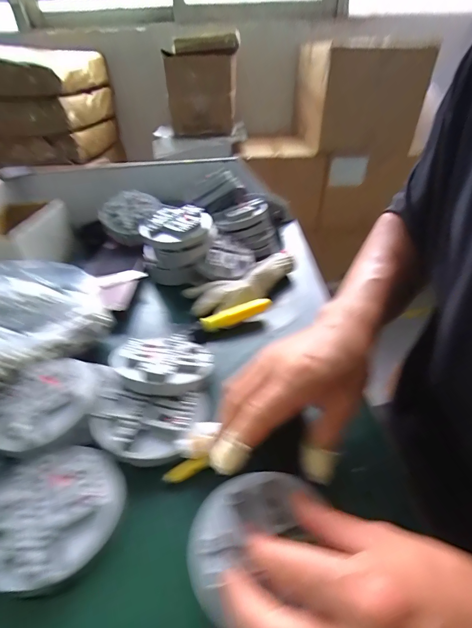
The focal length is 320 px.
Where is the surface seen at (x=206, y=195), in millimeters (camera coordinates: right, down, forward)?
(-54, -215, 590)

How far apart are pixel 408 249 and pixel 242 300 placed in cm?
22.4

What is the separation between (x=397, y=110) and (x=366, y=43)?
0.29 m

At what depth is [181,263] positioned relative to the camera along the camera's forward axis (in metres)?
0.51

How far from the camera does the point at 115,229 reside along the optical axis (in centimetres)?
57.3

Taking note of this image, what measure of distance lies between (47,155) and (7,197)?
32.48 inches

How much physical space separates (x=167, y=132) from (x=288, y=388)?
5.082ft

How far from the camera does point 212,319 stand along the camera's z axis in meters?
0.43

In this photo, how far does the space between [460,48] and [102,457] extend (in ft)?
5.82

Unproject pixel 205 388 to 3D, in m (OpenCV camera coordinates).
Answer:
(-0.032, 0.079, 0.342)

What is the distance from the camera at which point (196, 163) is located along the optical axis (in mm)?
670

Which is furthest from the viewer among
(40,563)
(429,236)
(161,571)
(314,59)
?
(314,59)

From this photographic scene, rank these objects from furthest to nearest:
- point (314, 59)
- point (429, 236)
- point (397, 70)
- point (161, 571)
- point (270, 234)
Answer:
point (314, 59) → point (397, 70) → point (270, 234) → point (429, 236) → point (161, 571)

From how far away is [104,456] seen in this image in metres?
0.29

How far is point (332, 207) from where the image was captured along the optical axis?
58.20 inches

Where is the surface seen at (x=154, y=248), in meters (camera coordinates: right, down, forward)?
(-0.123, -0.099, 0.492)

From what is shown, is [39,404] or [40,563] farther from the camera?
[39,404]

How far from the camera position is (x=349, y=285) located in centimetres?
34.4

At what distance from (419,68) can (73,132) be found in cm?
139.1

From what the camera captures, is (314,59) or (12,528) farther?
(314,59)

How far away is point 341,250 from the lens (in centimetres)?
153.0

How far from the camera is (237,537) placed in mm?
231

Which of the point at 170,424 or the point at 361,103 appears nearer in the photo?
the point at 170,424
